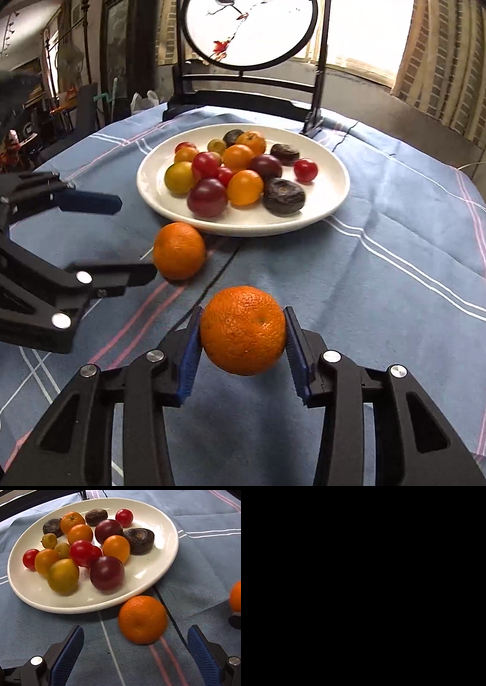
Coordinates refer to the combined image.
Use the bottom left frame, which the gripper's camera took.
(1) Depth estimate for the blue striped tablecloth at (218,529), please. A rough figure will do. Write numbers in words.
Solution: Two hundred seventy millimetres
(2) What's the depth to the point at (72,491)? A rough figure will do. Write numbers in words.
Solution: Three hundred sixty-four millimetres
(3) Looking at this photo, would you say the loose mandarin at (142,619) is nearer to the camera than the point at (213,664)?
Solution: No
